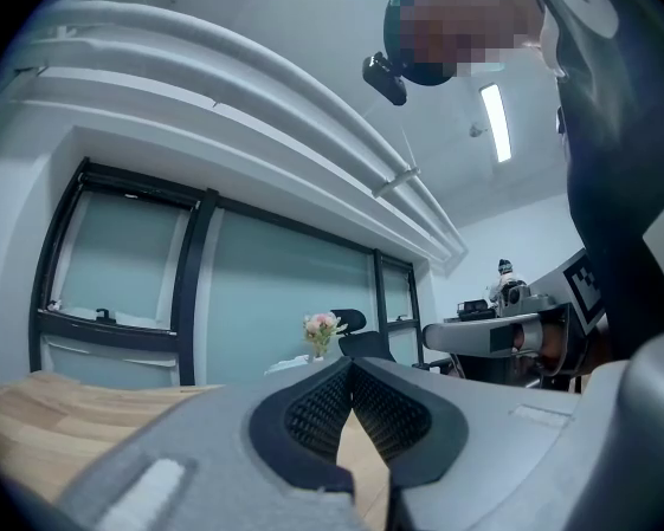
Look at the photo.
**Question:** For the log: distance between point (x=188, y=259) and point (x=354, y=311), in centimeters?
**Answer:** about 109.0 centimeters

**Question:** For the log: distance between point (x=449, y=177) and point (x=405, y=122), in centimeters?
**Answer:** about 135.9 centimeters

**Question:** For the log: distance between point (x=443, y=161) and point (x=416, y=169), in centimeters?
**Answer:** about 182.8 centimeters

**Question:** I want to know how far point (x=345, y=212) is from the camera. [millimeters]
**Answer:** about 1396 millimeters

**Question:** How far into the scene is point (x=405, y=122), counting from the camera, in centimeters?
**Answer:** about 174.9 centimeters

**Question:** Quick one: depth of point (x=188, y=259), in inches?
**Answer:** about 32.9 inches

